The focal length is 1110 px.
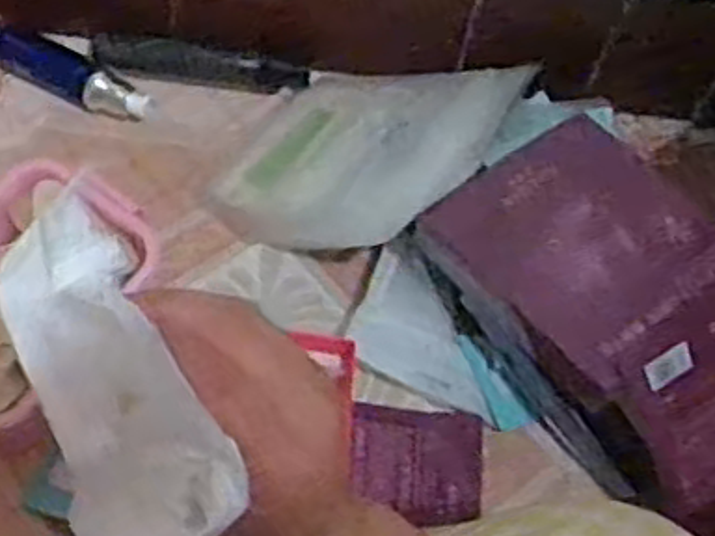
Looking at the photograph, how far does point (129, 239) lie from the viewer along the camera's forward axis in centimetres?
68.0

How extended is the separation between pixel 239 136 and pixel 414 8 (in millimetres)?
163

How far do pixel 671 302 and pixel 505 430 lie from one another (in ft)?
0.428

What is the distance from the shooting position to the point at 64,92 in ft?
2.705

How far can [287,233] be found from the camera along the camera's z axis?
0.792 meters

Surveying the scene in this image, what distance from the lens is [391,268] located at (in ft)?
2.517

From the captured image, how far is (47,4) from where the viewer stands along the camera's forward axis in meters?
0.835

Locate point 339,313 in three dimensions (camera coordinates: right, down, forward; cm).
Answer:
(-1.2, 3.2, 77.4)

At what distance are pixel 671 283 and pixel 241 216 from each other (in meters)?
0.294

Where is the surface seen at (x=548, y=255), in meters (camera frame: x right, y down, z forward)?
(0.126, -0.008, 0.754)

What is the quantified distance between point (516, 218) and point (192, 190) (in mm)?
235

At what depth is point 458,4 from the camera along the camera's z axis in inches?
32.13

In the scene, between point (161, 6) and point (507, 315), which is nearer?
point (507, 315)

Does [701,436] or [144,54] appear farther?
[144,54]

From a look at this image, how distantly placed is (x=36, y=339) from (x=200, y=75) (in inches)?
23.03

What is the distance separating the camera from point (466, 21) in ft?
2.715

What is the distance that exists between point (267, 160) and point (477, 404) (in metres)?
0.234

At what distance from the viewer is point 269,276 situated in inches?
31.03

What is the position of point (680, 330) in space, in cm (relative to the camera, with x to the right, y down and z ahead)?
(19.5, 3.8, 69.3)

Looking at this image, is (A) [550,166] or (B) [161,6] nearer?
(A) [550,166]

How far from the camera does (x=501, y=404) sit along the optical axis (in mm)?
744
